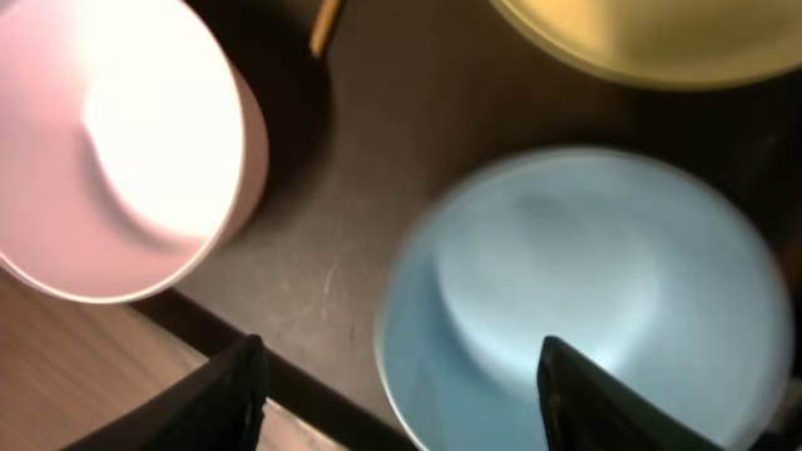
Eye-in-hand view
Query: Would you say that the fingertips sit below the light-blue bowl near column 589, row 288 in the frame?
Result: yes
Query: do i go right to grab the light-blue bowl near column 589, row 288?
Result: yes
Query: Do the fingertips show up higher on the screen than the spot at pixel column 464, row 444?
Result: yes
